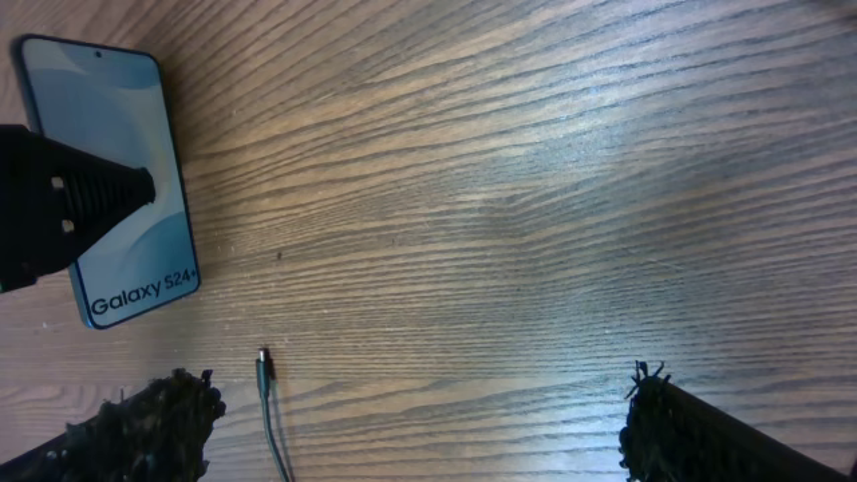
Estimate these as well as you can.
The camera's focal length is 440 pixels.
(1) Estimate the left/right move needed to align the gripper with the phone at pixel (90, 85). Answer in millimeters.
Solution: Just about 185 millimeters to the left.
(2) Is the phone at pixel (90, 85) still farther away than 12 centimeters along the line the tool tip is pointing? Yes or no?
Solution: yes
